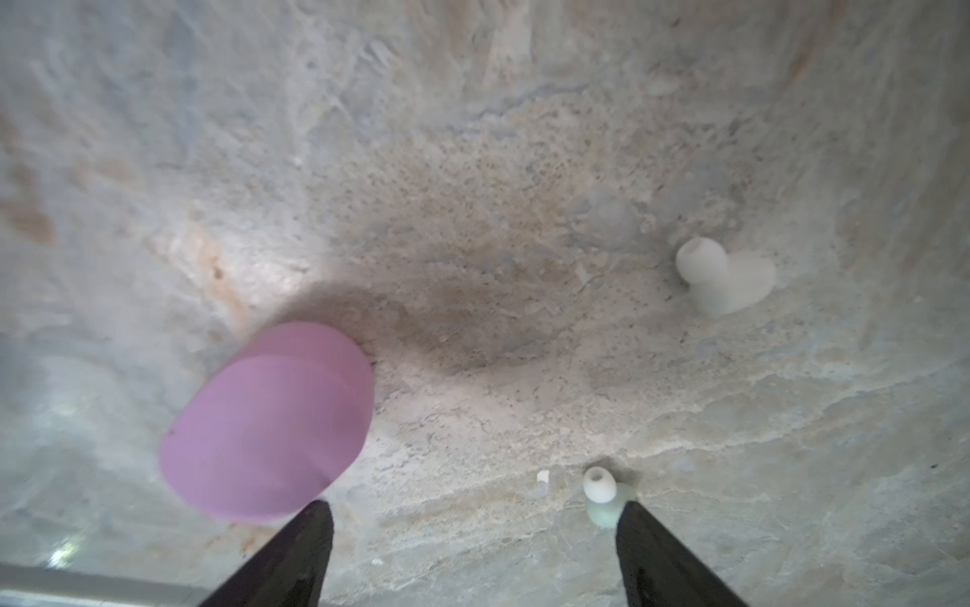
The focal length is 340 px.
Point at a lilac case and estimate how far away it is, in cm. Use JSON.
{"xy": [268, 420], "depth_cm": 8.0}
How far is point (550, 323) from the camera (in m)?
0.11
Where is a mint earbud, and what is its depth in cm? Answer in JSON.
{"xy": [604, 504], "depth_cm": 13.4}
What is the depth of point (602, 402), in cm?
12.6
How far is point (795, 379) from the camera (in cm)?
13.1
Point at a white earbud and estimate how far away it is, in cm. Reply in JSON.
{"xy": [726, 278], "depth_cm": 9.6}
